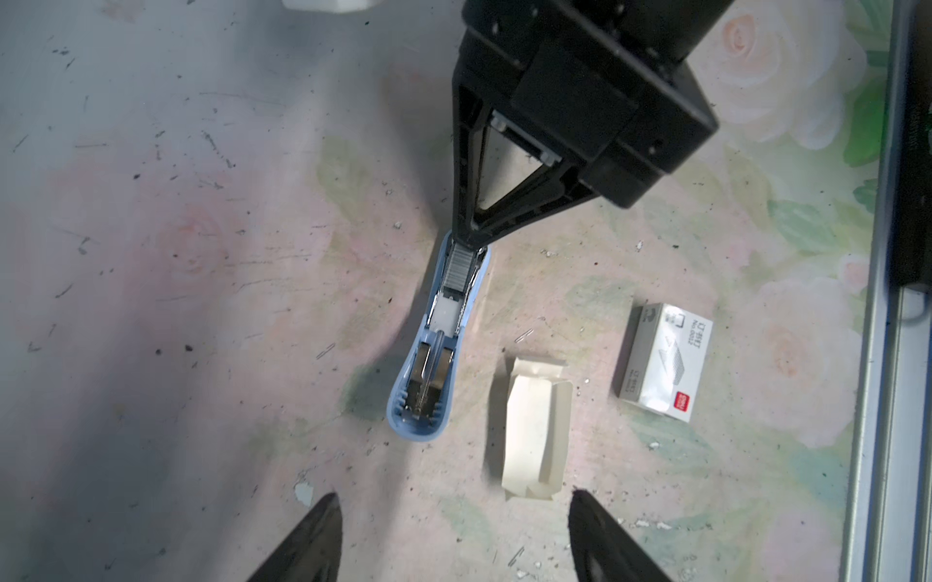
depth of the empty cream cardboard tray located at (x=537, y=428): 18.3 cm.
the light-blue stapler L-R distance from jaws: 0.9 cm to the left.
the grey staple box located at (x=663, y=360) forward separation from the fingertips along the gripper's pointing direction: 8.4 cm.
the grey staple box L/R of the jaws: Right.
the light-blue stapler approach depth from the jaw tips: 8.6 cm.
side offset from the jaws to the empty cream cardboard tray: 4.8 cm to the right.
